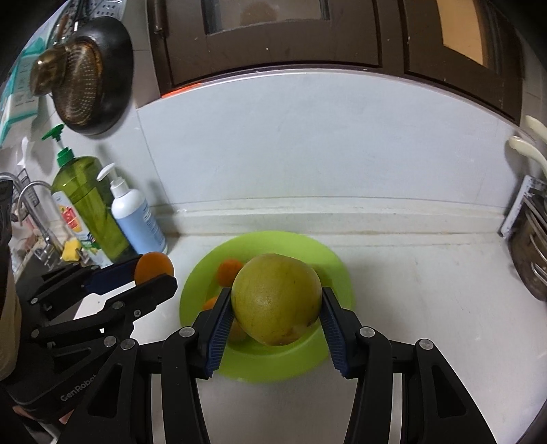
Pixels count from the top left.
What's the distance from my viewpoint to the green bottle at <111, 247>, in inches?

approx. 11.1 in

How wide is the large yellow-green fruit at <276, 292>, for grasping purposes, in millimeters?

approx. 46 mm

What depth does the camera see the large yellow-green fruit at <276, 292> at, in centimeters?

approx. 9.4 cm

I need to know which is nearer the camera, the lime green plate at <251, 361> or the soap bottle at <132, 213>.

the lime green plate

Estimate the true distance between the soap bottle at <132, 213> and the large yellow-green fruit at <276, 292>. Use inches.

approx. 10.9 in

